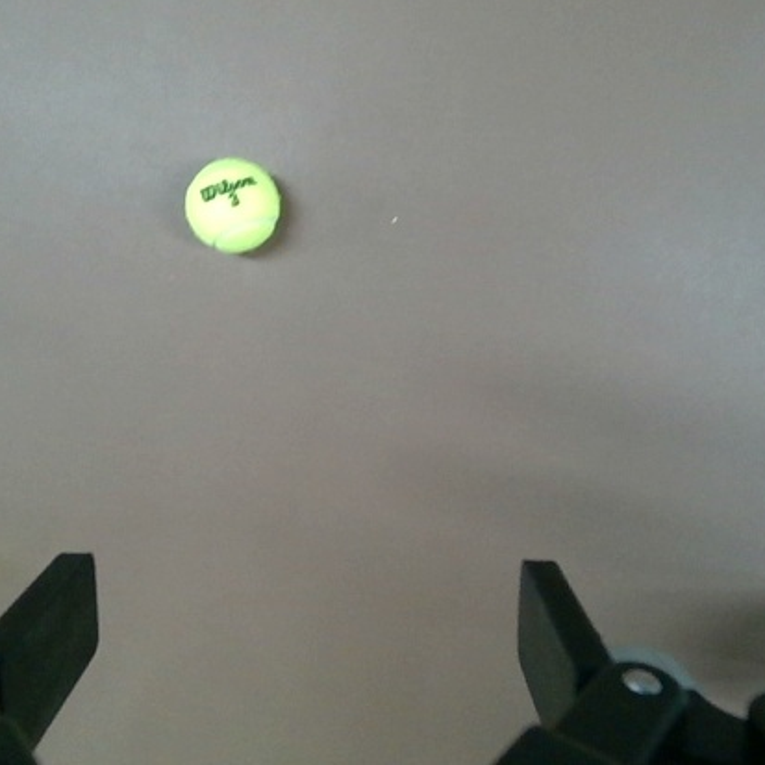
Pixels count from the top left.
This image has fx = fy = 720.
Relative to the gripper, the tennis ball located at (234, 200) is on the left.
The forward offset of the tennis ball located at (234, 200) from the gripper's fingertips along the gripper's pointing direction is 35.4 cm.
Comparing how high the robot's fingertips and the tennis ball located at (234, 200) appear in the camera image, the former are lower.
